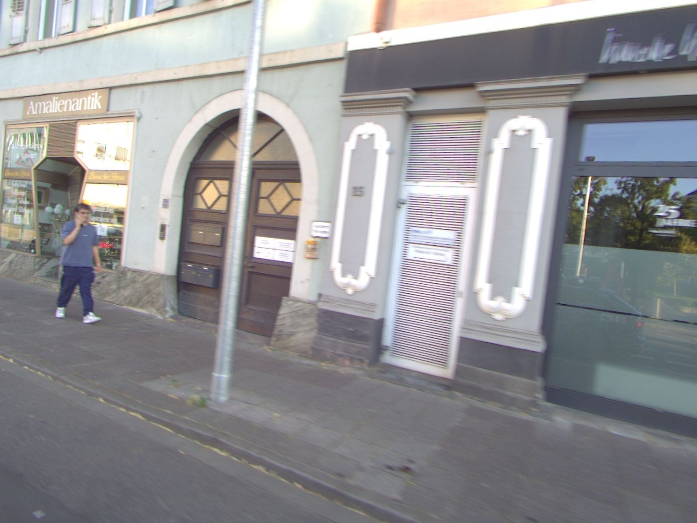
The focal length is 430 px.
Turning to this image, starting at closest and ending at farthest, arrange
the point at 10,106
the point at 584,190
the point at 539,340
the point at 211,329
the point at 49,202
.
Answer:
the point at 539,340 < the point at 584,190 < the point at 211,329 < the point at 10,106 < the point at 49,202

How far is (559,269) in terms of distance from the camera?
463 centimetres

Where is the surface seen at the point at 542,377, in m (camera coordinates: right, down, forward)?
(2.08, 1.19, 4.61)

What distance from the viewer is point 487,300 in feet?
15.1

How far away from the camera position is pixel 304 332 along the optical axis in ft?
18.6

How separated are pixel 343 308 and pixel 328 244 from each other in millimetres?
843

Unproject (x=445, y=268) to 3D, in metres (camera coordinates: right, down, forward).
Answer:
(1.15, 0.08, 5.12)

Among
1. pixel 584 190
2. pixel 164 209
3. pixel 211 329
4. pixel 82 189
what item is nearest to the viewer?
pixel 584 190

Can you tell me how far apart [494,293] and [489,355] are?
25.0 inches

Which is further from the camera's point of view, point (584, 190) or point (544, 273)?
point (584, 190)

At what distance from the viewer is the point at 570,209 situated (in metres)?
4.59

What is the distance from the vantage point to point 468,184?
5.04 meters

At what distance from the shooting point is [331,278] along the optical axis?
18.1 feet

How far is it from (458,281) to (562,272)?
42.7 inches

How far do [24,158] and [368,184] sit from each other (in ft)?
44.0

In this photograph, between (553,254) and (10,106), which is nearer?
(553,254)

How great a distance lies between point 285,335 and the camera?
5.79 m

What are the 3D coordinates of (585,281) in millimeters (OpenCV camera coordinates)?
(2481, 204, 4540)

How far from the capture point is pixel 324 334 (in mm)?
5459

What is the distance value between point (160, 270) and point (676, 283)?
23.0ft

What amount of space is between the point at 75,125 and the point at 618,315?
9.63 m

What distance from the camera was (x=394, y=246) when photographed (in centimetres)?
537

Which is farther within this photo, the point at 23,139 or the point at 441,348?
the point at 23,139
